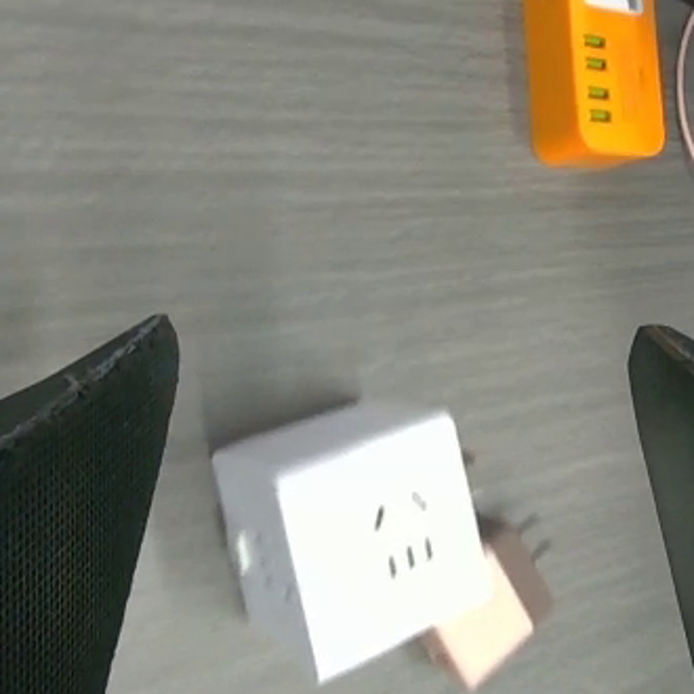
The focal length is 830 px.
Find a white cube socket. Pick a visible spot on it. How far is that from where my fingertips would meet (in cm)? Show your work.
Where the fingertips would meet: pixel (412, 345), depth ≈ 14.9 cm
White cube socket: pixel (356, 566), depth ≈ 22.8 cm
Forward = object depth − fingertip depth = 22.8 − 14.9 = 7.9 cm
Right of the fingertips ≈ -1.7 cm
Down from the fingertips ≈ 7.1 cm
Distance = √(forward² + right² + down²) = √(7.9² + (-1.7)² + 7.1²) = 10.8 cm
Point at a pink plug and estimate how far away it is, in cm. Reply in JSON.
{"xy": [497, 625], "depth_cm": 28.8}
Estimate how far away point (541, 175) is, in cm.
35.5
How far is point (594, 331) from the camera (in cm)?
36.1
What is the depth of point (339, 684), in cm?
28.3
